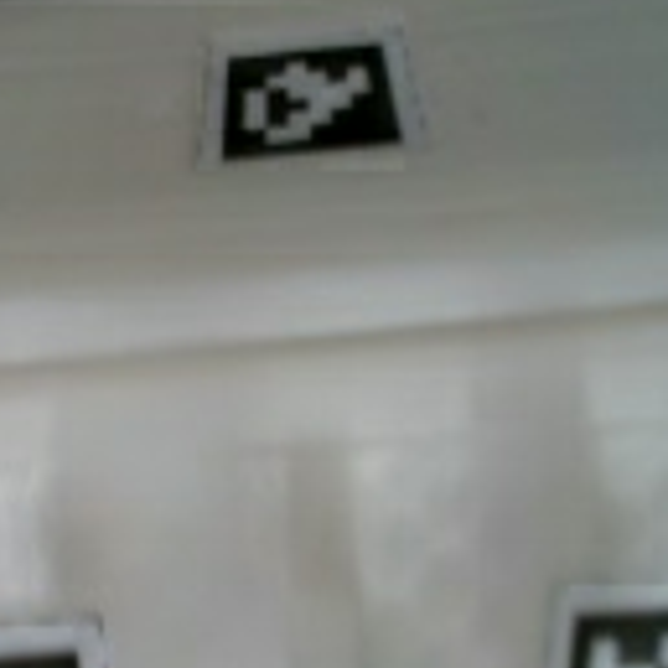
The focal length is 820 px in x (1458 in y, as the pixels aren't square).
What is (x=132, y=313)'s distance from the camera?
0.250 feet

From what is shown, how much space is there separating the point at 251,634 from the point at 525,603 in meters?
0.030

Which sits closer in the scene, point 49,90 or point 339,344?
point 339,344

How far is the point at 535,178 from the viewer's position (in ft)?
0.279

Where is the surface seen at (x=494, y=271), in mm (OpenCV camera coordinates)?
(15, -3, 77)

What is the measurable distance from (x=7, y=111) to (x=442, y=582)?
0.061m

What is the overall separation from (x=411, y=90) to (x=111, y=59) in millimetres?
40

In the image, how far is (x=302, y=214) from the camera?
0.270 feet

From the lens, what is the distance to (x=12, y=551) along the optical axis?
3.28 inches

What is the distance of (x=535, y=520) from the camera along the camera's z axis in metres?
0.085

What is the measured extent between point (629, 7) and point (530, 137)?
3.0cm

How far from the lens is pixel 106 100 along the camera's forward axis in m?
0.100

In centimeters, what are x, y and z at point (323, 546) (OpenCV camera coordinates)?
(-0.1, 1.3, 8.5)

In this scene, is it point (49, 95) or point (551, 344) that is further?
point (49, 95)

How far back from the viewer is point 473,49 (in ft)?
0.347

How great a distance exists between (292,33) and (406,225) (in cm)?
3.8

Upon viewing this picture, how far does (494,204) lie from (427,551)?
0.84 inches

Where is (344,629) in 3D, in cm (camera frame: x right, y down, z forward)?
(0.1, 1.7, 8.5)

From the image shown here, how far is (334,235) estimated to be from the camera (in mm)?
80

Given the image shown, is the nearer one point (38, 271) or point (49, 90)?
point (38, 271)

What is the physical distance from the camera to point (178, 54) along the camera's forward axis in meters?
0.108
